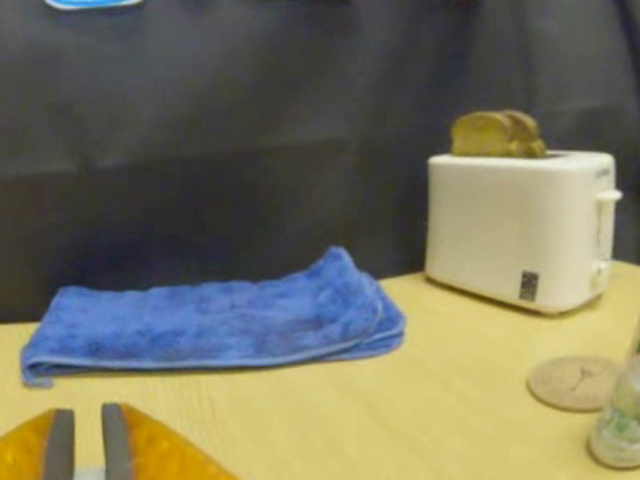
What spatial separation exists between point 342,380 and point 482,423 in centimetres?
13.4

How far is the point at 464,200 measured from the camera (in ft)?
2.007

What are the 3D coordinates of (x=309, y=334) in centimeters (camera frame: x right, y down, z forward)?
(-0.5, 9.6, 48.0)

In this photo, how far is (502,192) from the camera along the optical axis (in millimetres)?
555

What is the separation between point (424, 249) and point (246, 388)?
0.383 meters

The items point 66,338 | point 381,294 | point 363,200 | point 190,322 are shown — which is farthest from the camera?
point 363,200

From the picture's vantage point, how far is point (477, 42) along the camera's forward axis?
700mm

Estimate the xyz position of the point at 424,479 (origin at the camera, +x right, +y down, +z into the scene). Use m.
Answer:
(0.083, 0.163, 0.297)

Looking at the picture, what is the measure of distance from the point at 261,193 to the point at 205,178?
0.069 m

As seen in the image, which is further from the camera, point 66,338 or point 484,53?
point 484,53

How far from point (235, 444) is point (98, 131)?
371 millimetres

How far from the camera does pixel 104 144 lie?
19.67 inches

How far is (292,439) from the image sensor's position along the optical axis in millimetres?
347

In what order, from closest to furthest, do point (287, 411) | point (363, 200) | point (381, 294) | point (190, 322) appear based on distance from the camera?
point (287, 411)
point (190, 322)
point (381, 294)
point (363, 200)

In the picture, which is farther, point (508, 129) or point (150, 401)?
point (508, 129)

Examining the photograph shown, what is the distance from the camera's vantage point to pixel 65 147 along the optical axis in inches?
18.97

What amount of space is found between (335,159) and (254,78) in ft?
0.473

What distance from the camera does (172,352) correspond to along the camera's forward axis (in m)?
0.441

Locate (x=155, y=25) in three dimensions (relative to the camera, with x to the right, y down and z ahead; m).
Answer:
(-0.159, -0.257, 0.495)

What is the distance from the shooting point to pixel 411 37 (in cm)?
64.3

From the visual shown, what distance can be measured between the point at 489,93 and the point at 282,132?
34.3 cm

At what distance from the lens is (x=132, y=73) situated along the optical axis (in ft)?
1.624

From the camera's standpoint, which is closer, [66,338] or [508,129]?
[66,338]
